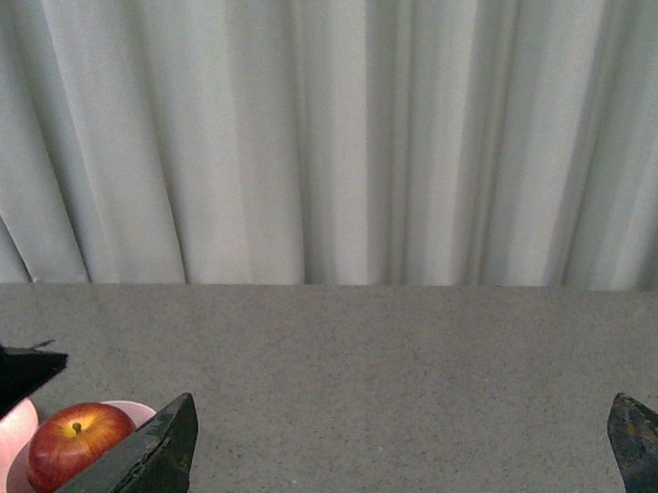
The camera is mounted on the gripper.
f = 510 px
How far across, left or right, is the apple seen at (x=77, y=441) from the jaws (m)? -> left: 0.209 m
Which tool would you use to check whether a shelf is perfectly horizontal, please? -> A spirit level
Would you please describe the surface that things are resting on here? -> They are resting on a flat, grey, finely speckled surface.
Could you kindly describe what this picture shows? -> A red apple sits in a pink dish at the lower left of a mostly empty grey surface, with pale grey curtains behind and dark gripper parts at the edges.
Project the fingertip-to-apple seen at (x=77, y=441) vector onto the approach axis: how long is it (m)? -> 0.184 m
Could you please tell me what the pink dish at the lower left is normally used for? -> It is normally used for holding or serving food.
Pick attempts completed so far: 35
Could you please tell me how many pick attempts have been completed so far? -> So far, 35 pick attempts have been completed.
